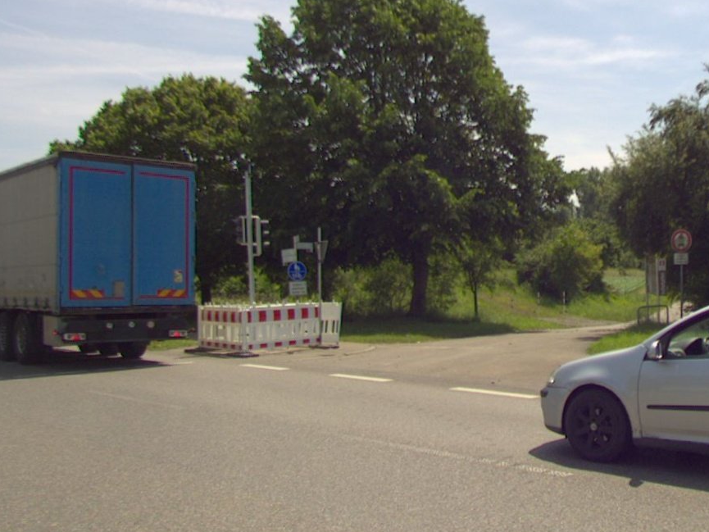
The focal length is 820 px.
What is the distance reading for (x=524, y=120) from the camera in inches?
1131

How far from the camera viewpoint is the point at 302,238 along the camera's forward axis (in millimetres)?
28733

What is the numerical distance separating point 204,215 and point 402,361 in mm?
4856

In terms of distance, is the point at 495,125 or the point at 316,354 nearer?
the point at 316,354

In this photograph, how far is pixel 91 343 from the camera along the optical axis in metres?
15.7

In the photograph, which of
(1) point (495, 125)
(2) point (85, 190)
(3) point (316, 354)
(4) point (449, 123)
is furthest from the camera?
(4) point (449, 123)

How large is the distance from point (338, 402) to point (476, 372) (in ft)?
13.6

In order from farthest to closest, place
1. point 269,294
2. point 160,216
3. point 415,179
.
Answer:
point 269,294 → point 415,179 → point 160,216

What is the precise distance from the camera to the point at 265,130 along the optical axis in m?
29.2

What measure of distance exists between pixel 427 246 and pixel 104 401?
18391 millimetres

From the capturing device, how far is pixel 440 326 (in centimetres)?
3149

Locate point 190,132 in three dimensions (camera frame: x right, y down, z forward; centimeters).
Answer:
(-613, -501, 3334)

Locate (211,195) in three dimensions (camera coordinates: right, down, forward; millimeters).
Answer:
(-2713, -1338, 16820)

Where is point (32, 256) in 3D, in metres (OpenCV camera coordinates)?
(-6.08, -0.16, 17.28)

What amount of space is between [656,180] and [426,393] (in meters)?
12.3

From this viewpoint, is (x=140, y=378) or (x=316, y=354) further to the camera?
(x=316, y=354)

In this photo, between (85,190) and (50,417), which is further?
(85,190)

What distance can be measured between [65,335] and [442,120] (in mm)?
21322

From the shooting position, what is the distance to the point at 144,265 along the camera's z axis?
1606cm

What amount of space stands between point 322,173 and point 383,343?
8.41 meters

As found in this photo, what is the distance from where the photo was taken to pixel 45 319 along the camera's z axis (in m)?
17.2

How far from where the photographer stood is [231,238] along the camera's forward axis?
668 inches

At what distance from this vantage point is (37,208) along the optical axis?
17187mm
